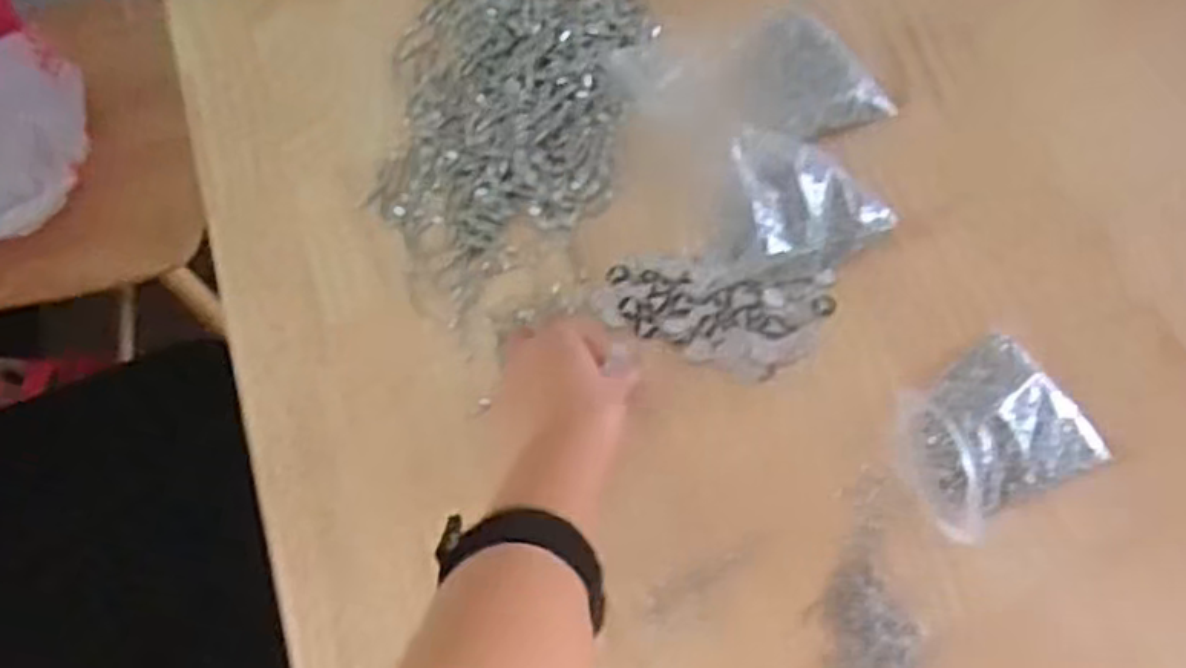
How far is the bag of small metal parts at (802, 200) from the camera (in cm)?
60.0
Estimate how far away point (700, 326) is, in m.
0.599
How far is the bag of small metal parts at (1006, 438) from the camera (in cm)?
55.1
